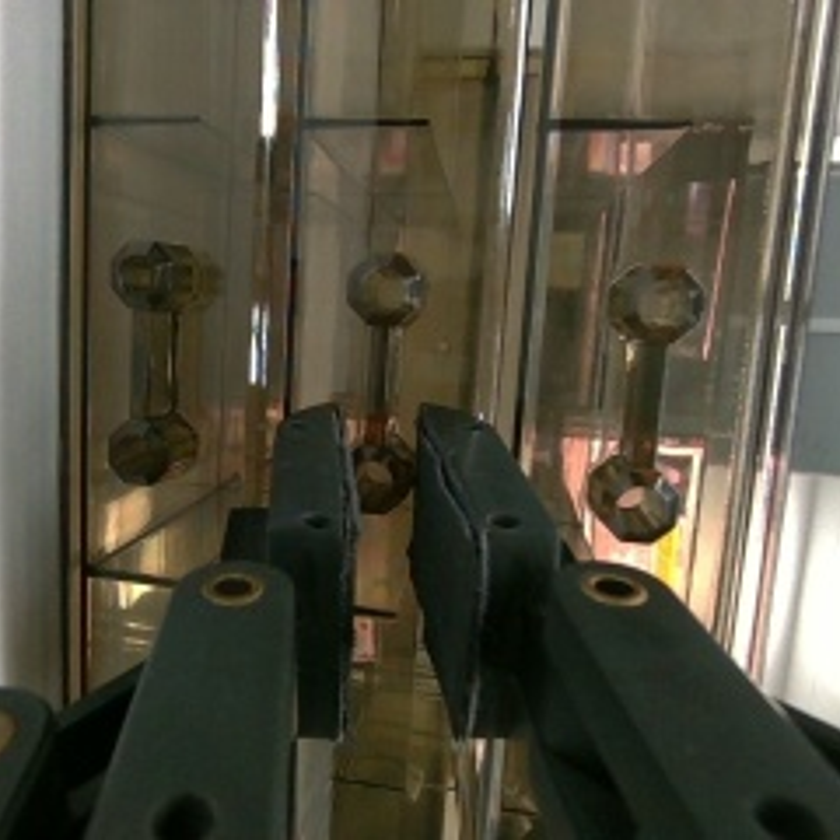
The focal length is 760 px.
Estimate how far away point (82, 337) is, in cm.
11.9
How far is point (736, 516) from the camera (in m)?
0.091
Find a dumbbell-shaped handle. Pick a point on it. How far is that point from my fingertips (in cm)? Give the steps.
Where the fingertips would meet: at (373, 464), depth: about 11.2 cm
Dumbbell-shaped handle: at (162, 274), depth: about 10.9 cm
Ahead = object depth - fingertip depth = 10.9 - 11.2 = -0.3 cm
Right of the fingertips: about -3.0 cm
Down from the fingertips: about -2.7 cm
Distance = sqrt(ahead^2 + right^2 + down^2) = sqrt((-0.3)^2 + (-3.0)^2 + (-2.7)^2) = 4.0 cm
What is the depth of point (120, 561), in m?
0.124
